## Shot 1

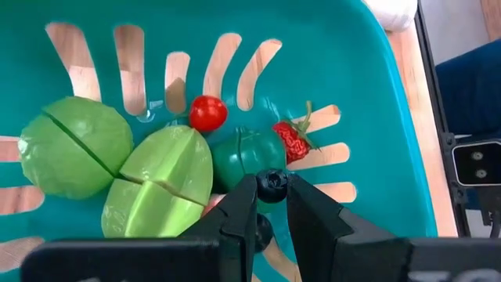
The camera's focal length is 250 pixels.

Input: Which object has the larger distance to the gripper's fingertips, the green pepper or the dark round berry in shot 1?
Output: The green pepper.
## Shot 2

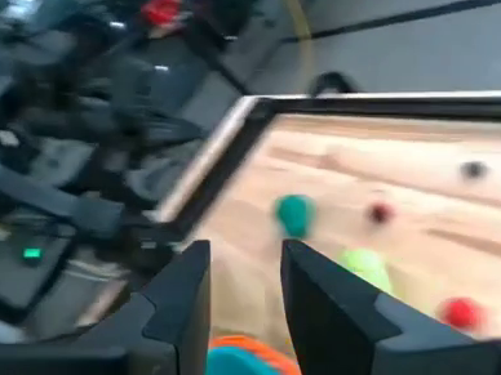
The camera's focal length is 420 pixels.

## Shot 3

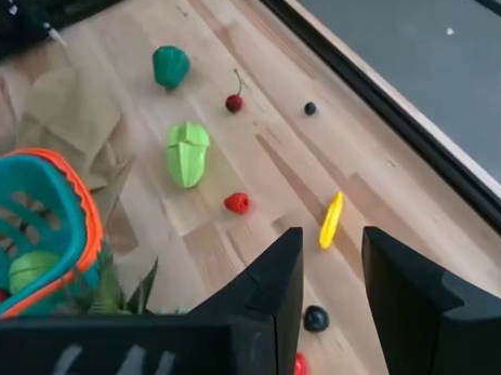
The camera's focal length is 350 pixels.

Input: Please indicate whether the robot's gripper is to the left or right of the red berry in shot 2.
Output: Left.
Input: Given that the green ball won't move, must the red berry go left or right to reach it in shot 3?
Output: Left.
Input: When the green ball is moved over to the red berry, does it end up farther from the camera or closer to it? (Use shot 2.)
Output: Closer.
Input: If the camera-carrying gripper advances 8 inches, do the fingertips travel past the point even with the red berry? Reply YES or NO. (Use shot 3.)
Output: NO.
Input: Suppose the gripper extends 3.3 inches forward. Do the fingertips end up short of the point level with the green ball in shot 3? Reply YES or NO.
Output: YES.
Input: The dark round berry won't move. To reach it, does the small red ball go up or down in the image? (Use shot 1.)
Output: Down.
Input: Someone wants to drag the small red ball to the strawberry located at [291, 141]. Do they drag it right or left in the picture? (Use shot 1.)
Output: Right.
